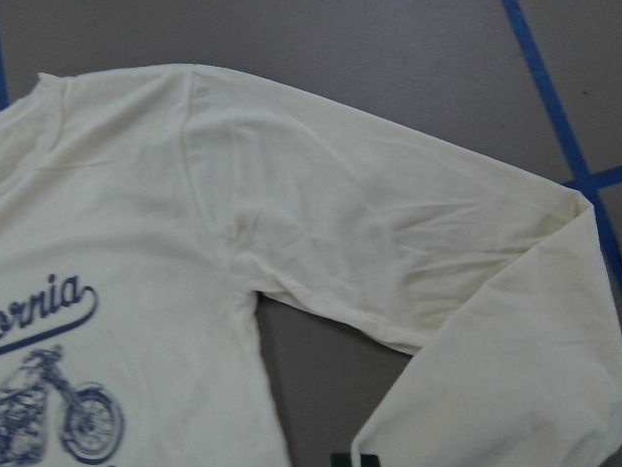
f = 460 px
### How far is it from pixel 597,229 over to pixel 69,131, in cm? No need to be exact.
39

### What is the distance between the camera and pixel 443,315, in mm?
291

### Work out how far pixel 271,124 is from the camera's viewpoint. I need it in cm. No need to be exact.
34

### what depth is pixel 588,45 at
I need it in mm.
297

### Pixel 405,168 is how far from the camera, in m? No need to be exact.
0.31

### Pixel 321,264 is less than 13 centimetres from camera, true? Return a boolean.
False

